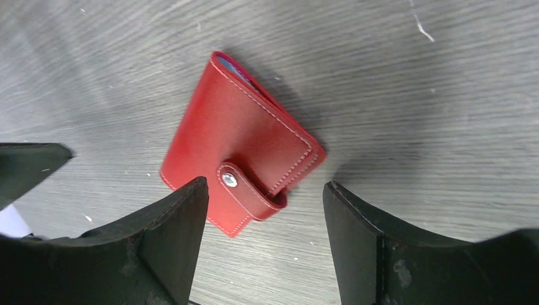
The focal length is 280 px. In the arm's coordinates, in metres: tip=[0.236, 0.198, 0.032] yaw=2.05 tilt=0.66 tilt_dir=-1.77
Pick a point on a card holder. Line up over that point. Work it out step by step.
Card holder: at (242, 144)
Spot straight below the gripper: (269, 180)
Offset right in the picture ≈ -0.016 m
Offset up in the picture ≈ 0.019 m
Picture right, in the arm's axes = (cos(yaw), sin(yaw)) = (cos(2.05), sin(2.05)) = (-0.461, 0.887)
Picture up, in the arm's axes = (-sin(yaw), cos(yaw)) = (-0.887, -0.461)
Move = offset right × picture right + offset up × picture up = -0.016 × (-0.461, 0.887) + 0.019 × (-0.887, -0.461) = (-0.009, -0.023) m
Target = tip + move = (0.236, 0.198) + (-0.009, -0.023) = (0.227, 0.175) m
Distance to move = √((-0.009)² + (-0.023)²) = 0.025 m
Lined up to begin with (within 0.02 m)? 0.025 ≥ 0.02, so no
